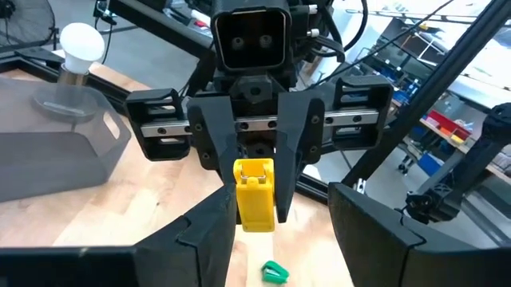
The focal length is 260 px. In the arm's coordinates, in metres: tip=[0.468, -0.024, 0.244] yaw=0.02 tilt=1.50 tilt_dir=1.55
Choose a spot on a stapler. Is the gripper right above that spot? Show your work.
Stapler: at (255, 194)
Going straight down, the gripper lands at: (271, 205)
Offset right in the image ≈ -0.009 m
Offset up in the image ≈ -0.001 m
Image right, in the arm's axes = (cos(yaw), sin(yaw)) = (cos(0.02), sin(0.02)) = (1.000, 0.020)
Image up, in the arm's axes = (-sin(yaw), cos(yaw)) = (-0.020, 1.000)
Move = offset right × image right + offset up × image up = -0.009 × (1.000, 0.020) + (-0.001) × (-0.020, 1.000) = (-0.009, -0.001) m
Target = tip + move = (0.468, -0.024) + (-0.009, -0.001) = (0.459, -0.025) m
Distance to move = √((-0.009)² + (-0.001)²) = 0.009 m
Lined up (within 0.02 m)? 0.009 < 0.02, so yes
